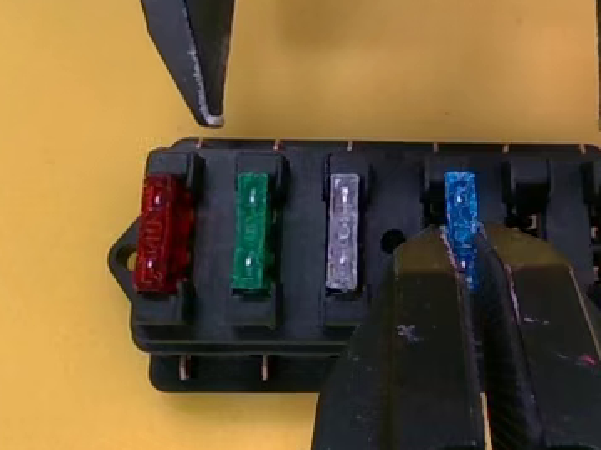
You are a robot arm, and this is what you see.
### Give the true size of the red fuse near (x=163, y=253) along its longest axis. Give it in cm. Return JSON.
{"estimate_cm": 2.1}

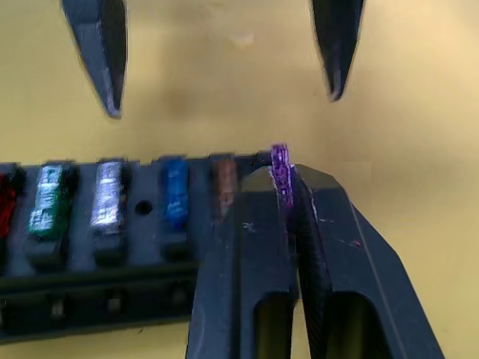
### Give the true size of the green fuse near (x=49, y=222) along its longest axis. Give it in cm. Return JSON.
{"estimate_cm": 2.2}

